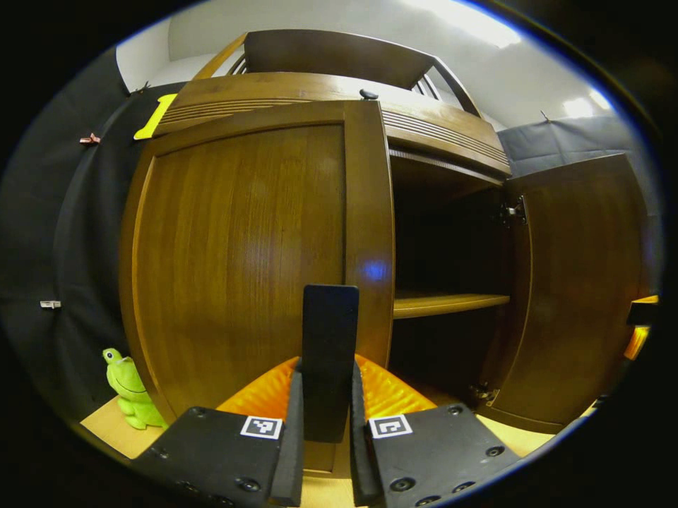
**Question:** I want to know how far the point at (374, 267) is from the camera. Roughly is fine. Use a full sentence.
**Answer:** From the viewpoint of this photo, the point at (374, 267) is 16 centimetres away.

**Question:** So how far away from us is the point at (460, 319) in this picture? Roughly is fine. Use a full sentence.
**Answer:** The depth at the point at (460, 319) is 43 centimetres.

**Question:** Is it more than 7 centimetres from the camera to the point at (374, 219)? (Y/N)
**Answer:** Y

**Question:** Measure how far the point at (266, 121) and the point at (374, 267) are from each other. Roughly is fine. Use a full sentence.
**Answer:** Going straight from the point at (266, 121) to the point at (374, 267) covers 18 centimetres.

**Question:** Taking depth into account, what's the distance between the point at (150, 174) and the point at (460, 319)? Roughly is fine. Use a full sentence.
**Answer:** The vector from the point at (150, 174) to the point at (460, 319) has a length of 60 centimetres.

